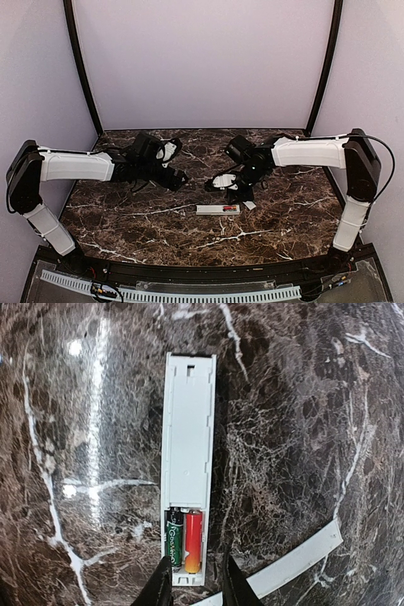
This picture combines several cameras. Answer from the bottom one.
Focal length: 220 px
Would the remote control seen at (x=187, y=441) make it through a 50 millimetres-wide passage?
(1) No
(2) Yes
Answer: 2
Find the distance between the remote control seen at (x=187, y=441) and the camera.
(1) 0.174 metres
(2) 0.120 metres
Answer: 2
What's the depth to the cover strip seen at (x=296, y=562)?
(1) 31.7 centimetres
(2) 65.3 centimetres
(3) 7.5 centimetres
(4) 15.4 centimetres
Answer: 4
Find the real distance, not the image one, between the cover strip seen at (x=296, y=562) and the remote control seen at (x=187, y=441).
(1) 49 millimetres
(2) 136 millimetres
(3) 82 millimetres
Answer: 2
